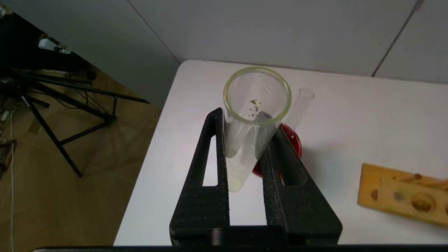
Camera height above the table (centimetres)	40.8
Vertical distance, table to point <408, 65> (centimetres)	4.4
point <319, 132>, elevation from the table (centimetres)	0.0
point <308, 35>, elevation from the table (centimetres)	10.3
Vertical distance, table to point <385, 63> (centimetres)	4.5
